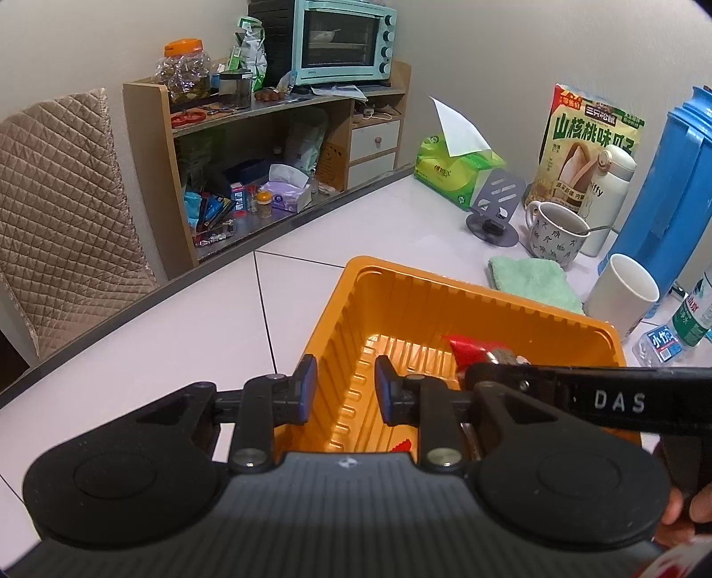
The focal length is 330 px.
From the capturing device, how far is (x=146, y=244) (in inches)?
42.14

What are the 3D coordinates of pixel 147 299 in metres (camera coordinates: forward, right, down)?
(0.313, -0.217, 0.019)

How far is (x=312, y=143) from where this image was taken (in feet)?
3.493

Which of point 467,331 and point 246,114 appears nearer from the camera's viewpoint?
point 467,331

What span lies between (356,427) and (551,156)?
50.7cm

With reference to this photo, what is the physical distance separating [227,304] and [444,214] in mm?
351

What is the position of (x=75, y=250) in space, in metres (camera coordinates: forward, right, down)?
(0.647, -0.710, -0.081)

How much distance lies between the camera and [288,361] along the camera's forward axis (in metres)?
0.285

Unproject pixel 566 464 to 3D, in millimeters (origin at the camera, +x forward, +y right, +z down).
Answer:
(48, 43, 36)

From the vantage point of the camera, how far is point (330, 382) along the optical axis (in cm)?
23.0

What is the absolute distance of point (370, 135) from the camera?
1094 millimetres

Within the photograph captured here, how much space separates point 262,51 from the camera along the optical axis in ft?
2.693

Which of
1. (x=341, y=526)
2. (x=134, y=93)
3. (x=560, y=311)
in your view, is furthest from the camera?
(x=134, y=93)

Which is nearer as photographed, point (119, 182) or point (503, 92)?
point (119, 182)

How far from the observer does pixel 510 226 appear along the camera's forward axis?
1.606 feet

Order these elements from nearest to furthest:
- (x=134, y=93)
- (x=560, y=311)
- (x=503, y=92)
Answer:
(x=560, y=311)
(x=134, y=93)
(x=503, y=92)

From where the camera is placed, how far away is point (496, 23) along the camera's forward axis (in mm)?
736

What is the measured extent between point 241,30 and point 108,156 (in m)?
0.583

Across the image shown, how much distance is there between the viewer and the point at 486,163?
46.4 centimetres

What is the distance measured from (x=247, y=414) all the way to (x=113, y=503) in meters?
0.044

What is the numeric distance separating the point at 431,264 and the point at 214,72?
0.868m

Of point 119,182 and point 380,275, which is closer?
point 380,275

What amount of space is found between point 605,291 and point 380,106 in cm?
108.8
